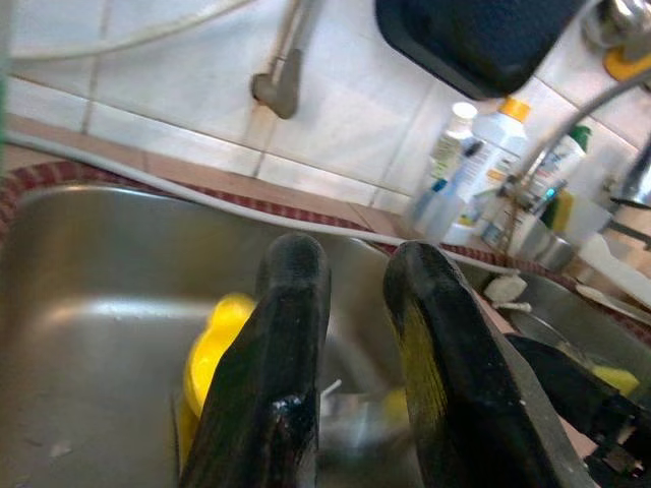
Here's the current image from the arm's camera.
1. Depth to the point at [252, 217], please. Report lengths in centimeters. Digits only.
44.3
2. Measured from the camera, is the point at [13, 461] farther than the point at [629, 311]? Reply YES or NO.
NO
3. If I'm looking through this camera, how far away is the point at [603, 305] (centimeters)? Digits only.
77.0
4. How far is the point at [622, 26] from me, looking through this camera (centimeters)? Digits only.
57.6
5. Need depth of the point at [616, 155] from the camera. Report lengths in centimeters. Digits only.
79.7
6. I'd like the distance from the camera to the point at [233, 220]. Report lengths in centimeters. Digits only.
43.8
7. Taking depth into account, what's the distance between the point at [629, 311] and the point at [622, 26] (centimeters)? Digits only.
48.5
